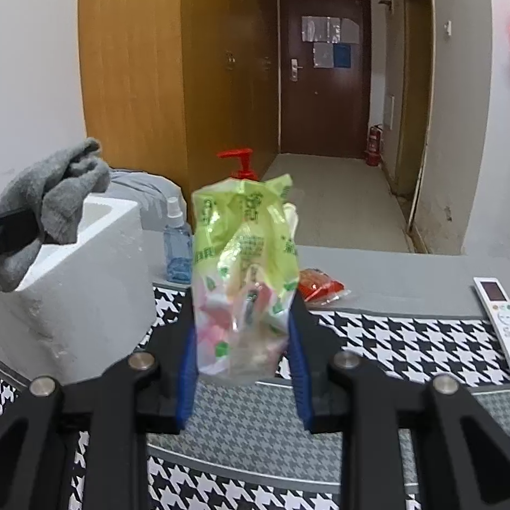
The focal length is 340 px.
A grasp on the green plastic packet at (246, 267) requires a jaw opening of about 0.035 m.
